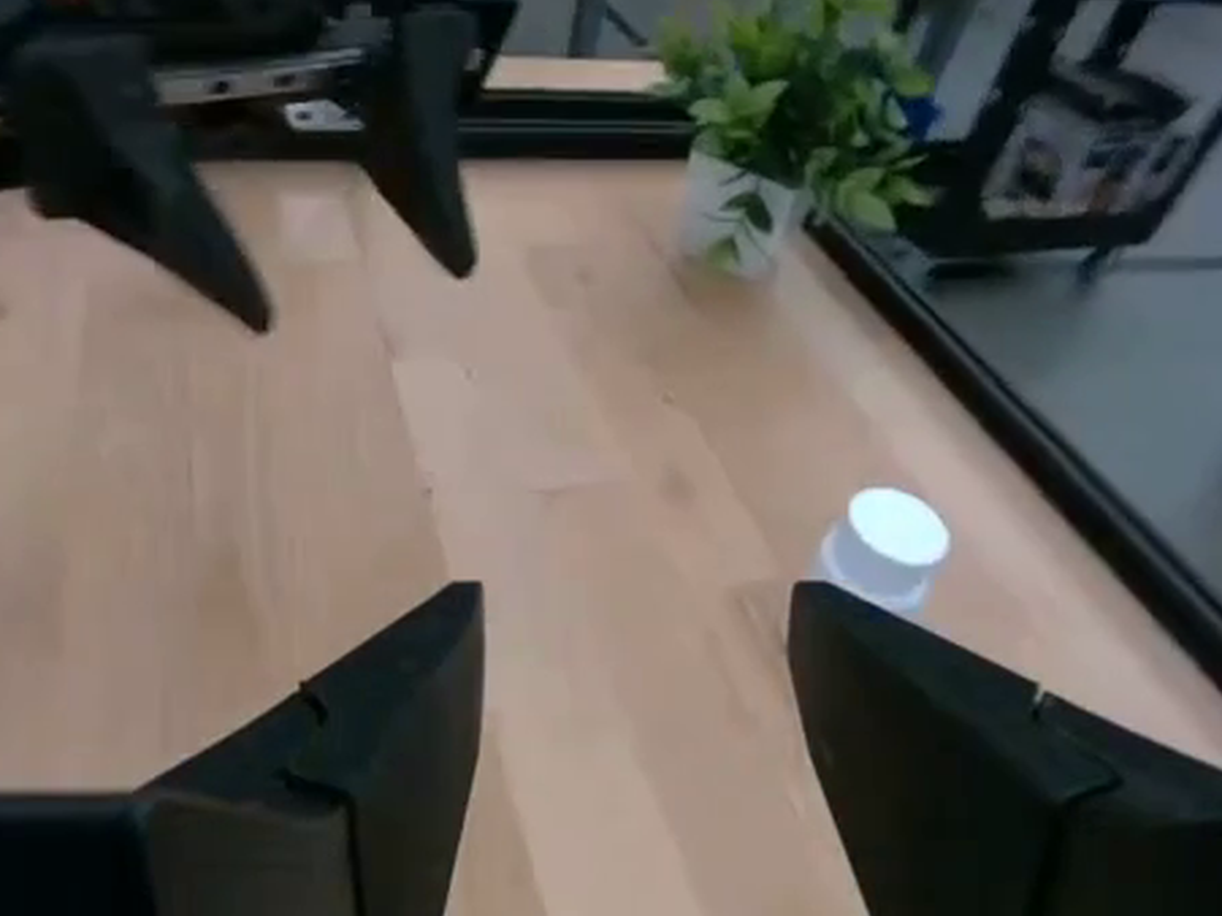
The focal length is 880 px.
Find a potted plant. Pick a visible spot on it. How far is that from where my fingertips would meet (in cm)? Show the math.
Where the fingertips would meet: at (634, 613), depth ≈ 10.9 cm
Potted plant: at (800, 90), depth ≈ 45.6 cm
Ahead = object depth − fingertip depth = 45.6 − 10.9 = 34.7 cm
Right of the fingertips ≈ 12.1 cm
Down from the fingertips ≈ -21.3 cm
Straight-line distance = √(ahead² + right² + down²) = √(34.7² + 12.1² + (-21.3)²) = 42.5 cm
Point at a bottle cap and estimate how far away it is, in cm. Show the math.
Location: (884, 551)
Edges: (847, 523), (934, 573)
Apparent span = √((934 − 847)² + (573 − 523)²) = 100 px
True span ≈ 3.2 cm
Distance = focal length × true span ÷ apparent span = 880 × 3.2 ÷ 100 = 28.2 cm
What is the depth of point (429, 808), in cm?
7.7
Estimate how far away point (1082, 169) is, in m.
2.101
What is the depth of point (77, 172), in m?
0.229
